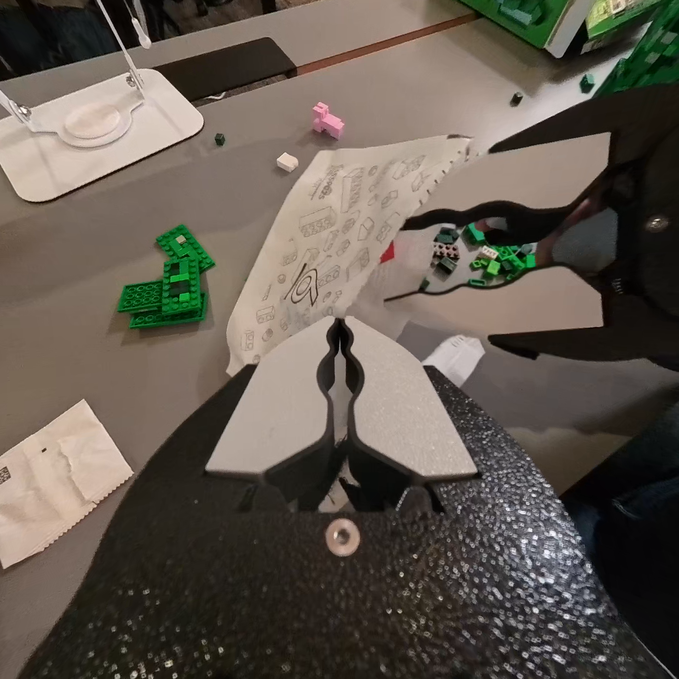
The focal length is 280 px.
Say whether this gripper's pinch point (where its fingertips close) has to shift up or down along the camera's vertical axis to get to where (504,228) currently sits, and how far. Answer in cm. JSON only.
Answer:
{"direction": "up", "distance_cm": 5.1}

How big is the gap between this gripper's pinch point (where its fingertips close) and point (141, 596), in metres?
0.116

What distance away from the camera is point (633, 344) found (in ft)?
0.355

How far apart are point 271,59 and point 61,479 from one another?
1.875 feet

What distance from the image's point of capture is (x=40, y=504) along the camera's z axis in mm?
205

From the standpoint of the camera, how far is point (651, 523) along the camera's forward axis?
285 mm

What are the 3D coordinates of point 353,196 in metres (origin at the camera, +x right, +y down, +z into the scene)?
(0.009, -0.086, 0.171)

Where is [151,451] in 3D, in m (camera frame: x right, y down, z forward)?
(-0.148, 0.088, 0.224)

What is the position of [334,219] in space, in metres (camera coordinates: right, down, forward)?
(-0.003, -0.077, 0.183)

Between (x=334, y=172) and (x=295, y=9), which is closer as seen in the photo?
(x=334, y=172)

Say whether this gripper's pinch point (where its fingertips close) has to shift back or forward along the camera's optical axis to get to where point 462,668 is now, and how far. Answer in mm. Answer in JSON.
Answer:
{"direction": "back", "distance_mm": 107}

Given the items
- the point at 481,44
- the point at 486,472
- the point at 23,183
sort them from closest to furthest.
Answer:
1. the point at 486,472
2. the point at 23,183
3. the point at 481,44

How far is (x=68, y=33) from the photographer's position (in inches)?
50.35

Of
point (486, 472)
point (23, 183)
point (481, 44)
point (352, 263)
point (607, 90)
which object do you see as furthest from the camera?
point (481, 44)

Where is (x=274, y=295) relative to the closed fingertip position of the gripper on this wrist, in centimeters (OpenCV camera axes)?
(-4.6, -2.2, 5.5)

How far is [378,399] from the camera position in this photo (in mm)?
83

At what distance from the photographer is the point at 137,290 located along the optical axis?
26.7cm

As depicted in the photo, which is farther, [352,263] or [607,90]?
[607,90]

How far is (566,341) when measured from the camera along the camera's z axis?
11.7 cm

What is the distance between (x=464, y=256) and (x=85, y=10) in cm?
217.9

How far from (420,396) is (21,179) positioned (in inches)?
19.41

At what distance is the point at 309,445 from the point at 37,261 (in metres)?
0.382

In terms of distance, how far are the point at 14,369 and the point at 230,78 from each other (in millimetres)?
446

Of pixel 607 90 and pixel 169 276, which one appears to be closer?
pixel 169 276

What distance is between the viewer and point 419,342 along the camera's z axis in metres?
0.264

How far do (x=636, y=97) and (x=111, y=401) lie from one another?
0.354m

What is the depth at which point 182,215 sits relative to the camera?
1.027 feet
